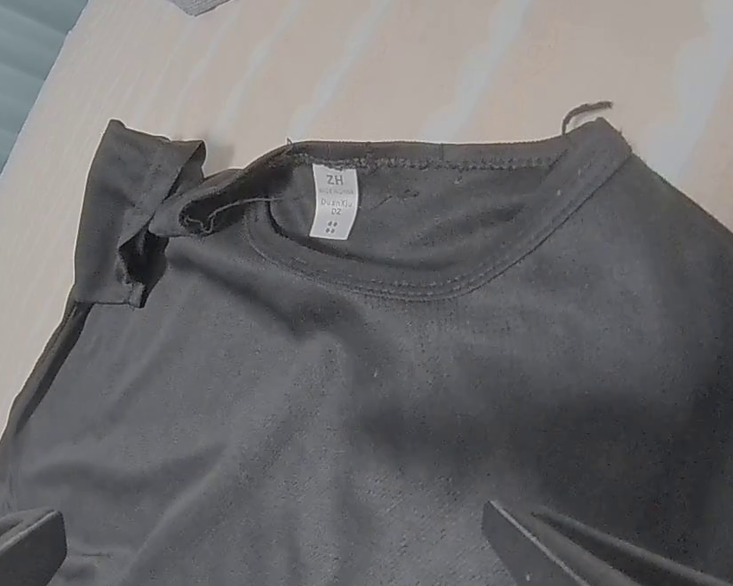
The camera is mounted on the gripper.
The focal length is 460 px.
### So how far away from us is the spot at pixel (444, 583) in this picture (m)? Roughly is fine. Leave out the unit.
0.12

### How far away from the viewer does the spot at pixel (54, 71) sit (m)? Roughly is fine. Leave out the unit.
0.86

### The spot at pixel (170, 319) is how far from the camera (m)? Roughly is fine. Leave out the unit.
0.24

### How far into the scene is the spot at pixel (152, 521), counting from the camera (m)? Roughly is fine. Leave out the unit.
0.20

